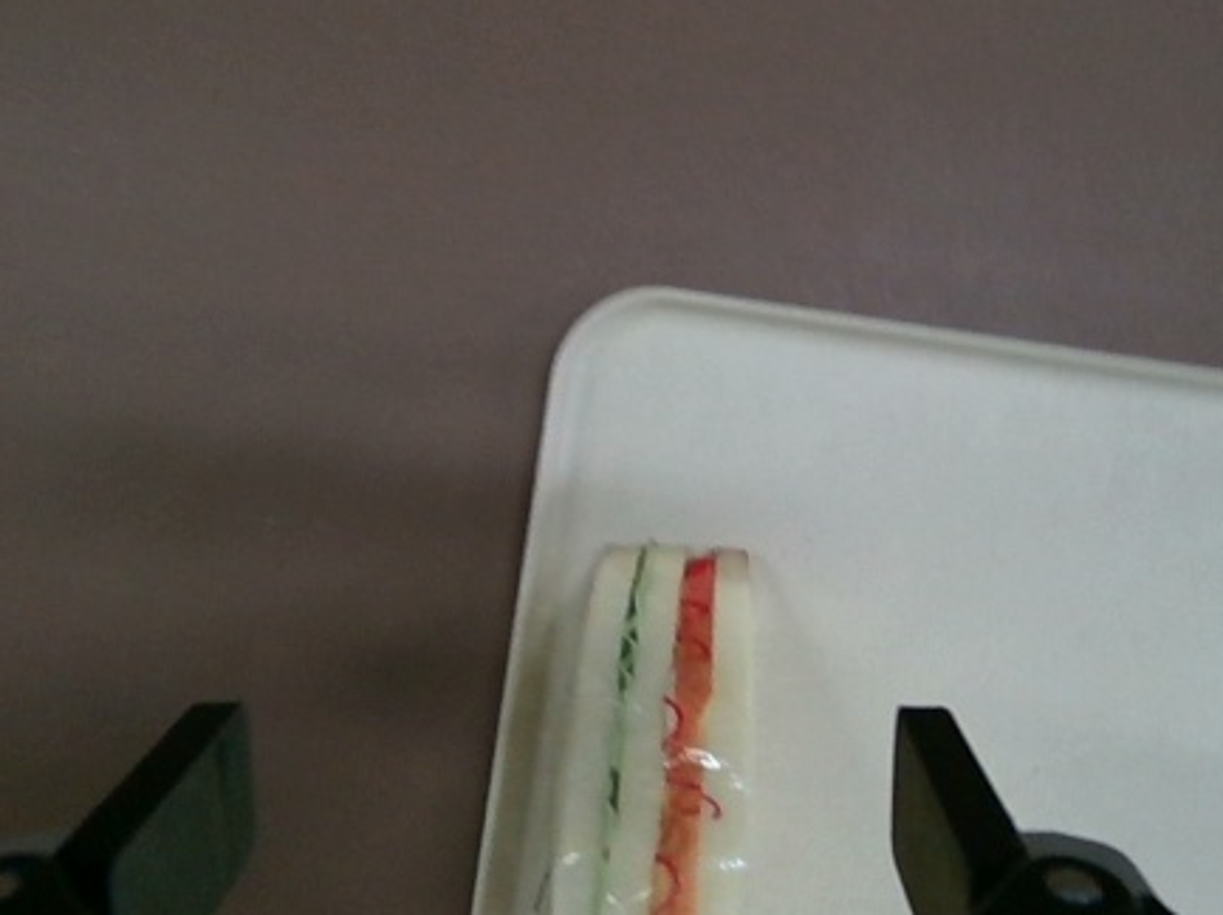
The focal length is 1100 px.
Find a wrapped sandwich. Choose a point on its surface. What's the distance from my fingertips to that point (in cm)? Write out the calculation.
Where the fingertips would meet: at (581, 721), depth ≈ 16.3 cm
Wrapped sandwich: at (651, 792), depth ≈ 30.0 cm
Ahead = object depth - fingertip depth = 30.0 - 16.3 = 13.7 cm
Right of the fingertips ≈ 0.9 cm
Down from the fingertips ≈ 6.3 cm
Straight-line distance = √(ahead² + right² + down²) = √(13.7² + 0.9² + 6.3²) = 15.1 cm
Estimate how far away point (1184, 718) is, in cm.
35.4
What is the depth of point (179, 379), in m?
0.36
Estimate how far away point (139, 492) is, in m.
0.36
